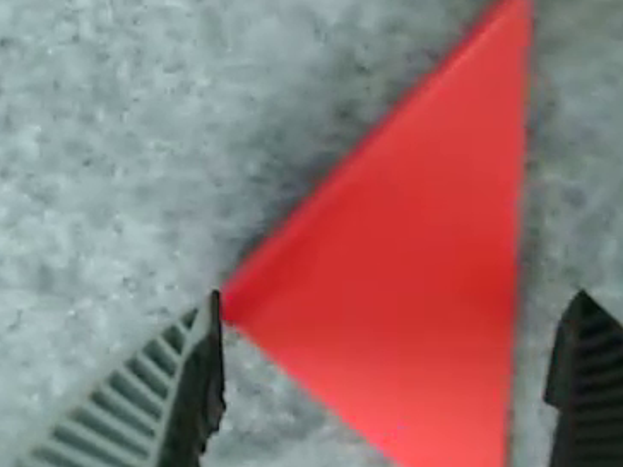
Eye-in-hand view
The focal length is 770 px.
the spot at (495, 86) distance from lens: 12 centimeters.
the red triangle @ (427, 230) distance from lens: 13 centimeters.
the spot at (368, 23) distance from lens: 13 centimeters.
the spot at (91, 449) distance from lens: 9 centimeters.
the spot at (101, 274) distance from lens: 14 centimeters.
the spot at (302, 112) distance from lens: 13 centimeters.
